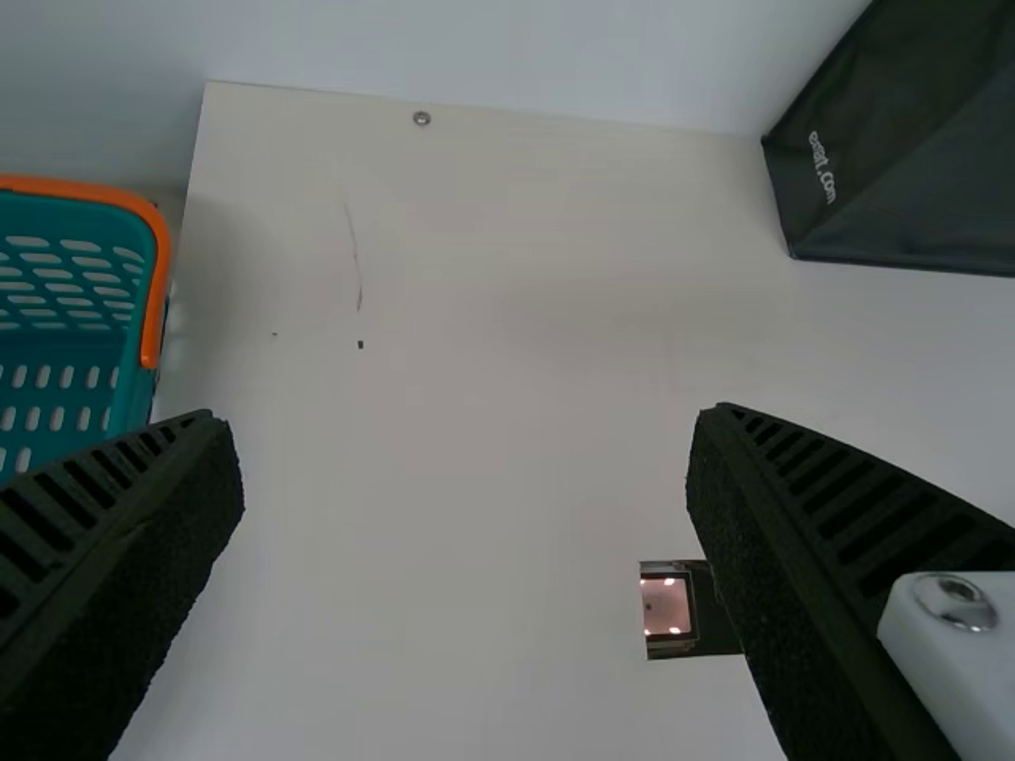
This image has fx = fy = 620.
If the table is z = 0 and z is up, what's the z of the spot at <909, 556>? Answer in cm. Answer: 34.1
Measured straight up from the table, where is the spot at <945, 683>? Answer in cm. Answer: 35.3
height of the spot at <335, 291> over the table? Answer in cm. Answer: 0.0
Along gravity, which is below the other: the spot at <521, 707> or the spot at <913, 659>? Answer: spot at <521, 707>
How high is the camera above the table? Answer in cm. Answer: 40.8
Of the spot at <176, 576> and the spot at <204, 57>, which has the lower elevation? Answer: spot at <204, 57>
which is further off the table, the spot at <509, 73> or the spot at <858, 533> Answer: spot at <858, 533>
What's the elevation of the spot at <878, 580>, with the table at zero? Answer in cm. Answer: 34.1
